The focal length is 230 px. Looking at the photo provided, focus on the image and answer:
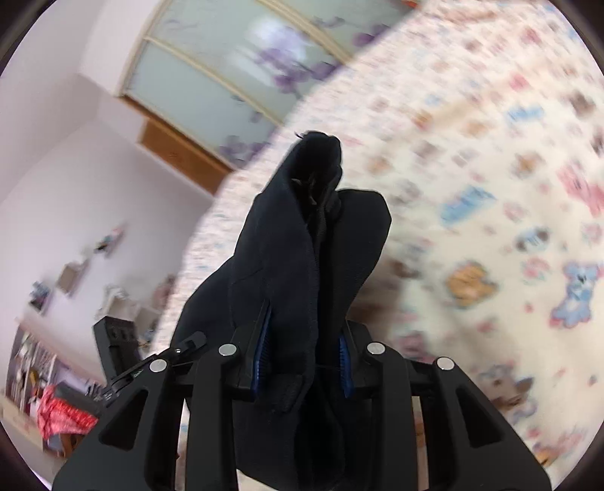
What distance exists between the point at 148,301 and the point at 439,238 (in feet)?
8.95

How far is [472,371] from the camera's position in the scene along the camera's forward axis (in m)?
0.09

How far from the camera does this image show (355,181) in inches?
11.80

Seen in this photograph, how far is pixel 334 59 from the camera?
1.43 meters

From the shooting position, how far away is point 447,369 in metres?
0.06

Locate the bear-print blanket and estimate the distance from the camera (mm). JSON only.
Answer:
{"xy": [491, 189], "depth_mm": 139}

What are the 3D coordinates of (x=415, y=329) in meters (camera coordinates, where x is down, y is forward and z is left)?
(0.059, 0.143, -0.079)

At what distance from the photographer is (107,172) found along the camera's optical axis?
7.110 ft

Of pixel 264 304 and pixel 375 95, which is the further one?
pixel 375 95

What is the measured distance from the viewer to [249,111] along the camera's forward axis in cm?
186.2

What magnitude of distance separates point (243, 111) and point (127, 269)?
2.07 m

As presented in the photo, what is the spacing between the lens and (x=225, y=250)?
2.149 feet

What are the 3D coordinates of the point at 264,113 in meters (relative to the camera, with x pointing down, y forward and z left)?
(-1.208, 1.868, 0.346)

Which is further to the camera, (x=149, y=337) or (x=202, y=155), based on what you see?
(x=202, y=155)

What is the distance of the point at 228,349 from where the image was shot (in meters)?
0.08

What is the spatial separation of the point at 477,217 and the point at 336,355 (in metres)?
0.15

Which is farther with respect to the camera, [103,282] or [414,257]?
[103,282]

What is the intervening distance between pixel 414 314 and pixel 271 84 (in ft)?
6.89
